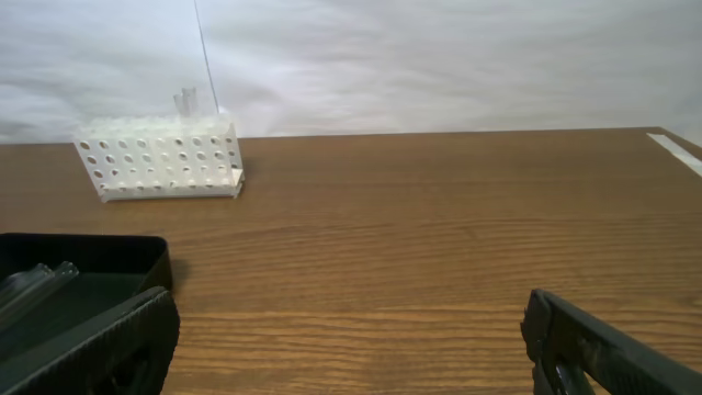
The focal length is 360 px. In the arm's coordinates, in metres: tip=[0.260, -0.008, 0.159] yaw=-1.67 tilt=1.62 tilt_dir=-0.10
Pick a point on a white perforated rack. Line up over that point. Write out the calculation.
White perforated rack: pixel (155, 157)
Where the gripper would land: below the picture
Offset right in the picture ≈ -0.263 m
Offset up in the picture ≈ 0.316 m
Picture right, in the arm's axes = (cos(yaw), sin(yaw)) = (cos(-1.67), sin(-1.67)) = (-0.099, -0.995)
Picture up, in the arm's axes = (-sin(yaw), cos(yaw)) = (0.995, -0.099)
Move = offset right * picture right + offset up * picture up = -0.263 * (-0.099, -0.995) + 0.316 * (0.995, -0.099) = (0.340, 0.230) m
New position = tip + move = (0.260, -0.008) + (0.340, 0.230) = (0.600, 0.222) m
Length of the move = sqrt(0.340^2 + 0.230^2) = 0.410 m
Lined up to begin with (within 0.02 m)? 0.410 >= 0.02, so no
